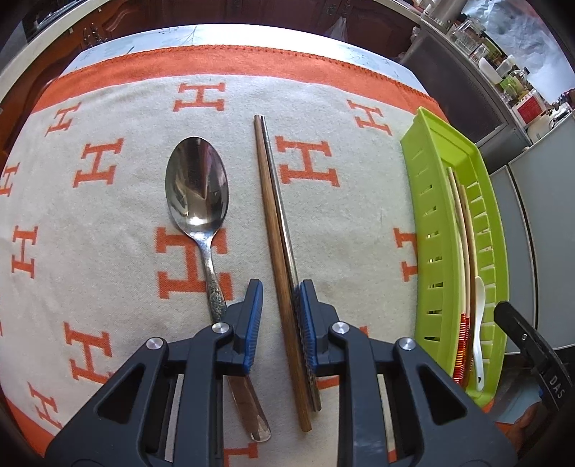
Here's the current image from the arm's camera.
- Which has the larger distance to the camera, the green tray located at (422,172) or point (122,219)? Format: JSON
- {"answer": "green tray located at (422,172)"}
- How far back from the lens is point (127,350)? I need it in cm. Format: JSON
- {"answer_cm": 9.6}
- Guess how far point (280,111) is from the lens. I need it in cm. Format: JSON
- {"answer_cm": 17.8}
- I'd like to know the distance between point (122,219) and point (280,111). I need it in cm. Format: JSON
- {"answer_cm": 15.5}
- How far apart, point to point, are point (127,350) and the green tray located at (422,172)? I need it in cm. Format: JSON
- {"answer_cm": 26.6}
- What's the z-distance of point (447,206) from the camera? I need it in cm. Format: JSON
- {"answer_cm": 13.1}
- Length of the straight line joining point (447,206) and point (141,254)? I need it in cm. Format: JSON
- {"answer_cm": 21.6}
